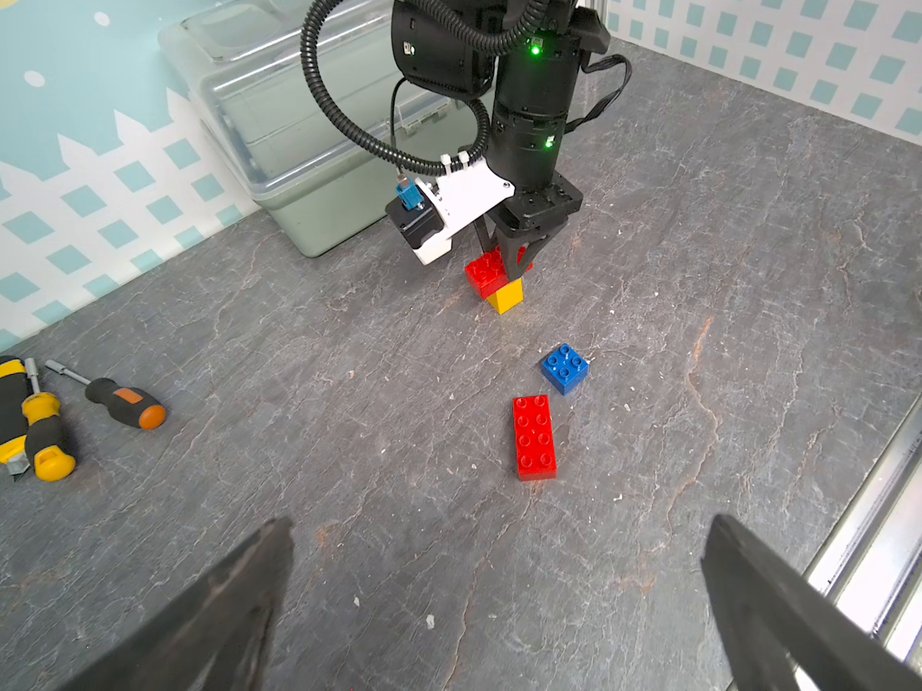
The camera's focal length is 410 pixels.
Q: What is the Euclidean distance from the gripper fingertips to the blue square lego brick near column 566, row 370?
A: 0.289m
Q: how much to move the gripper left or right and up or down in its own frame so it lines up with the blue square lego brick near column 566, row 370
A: 0.066m right; 0.127m down
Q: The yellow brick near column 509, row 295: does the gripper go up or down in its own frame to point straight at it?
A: down
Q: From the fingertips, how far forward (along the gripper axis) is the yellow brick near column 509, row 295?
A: 0.329m
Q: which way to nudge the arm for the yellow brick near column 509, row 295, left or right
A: right
